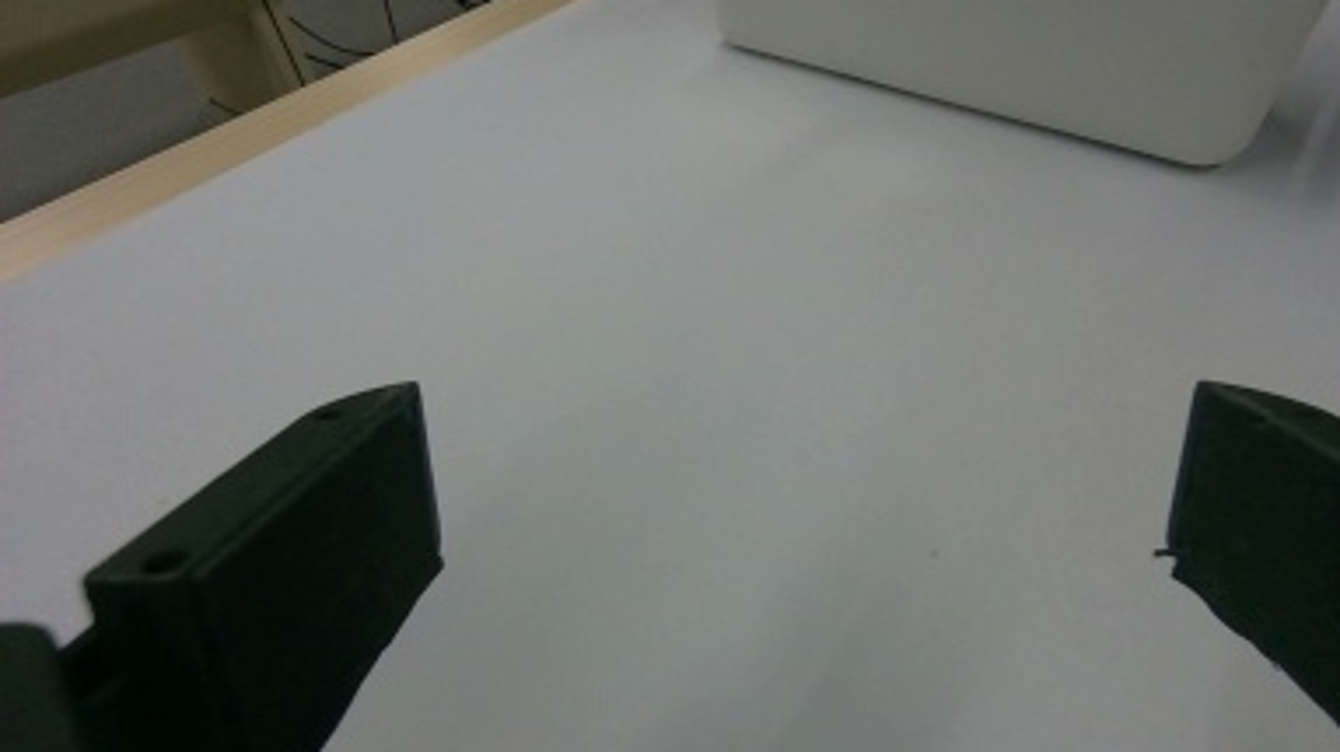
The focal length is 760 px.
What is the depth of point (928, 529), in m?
0.208
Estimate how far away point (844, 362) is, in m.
0.254
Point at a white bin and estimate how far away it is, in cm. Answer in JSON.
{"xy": [1114, 36], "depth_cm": 29.8}
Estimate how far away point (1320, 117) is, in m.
0.350
